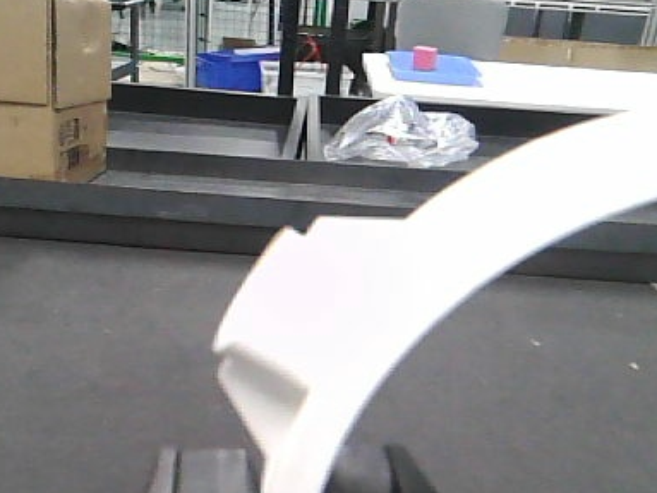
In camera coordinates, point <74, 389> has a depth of 28.9 in.
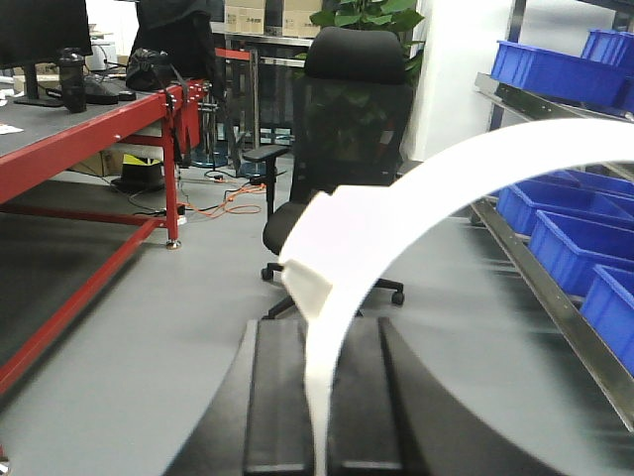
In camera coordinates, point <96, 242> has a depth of 96.7 in.
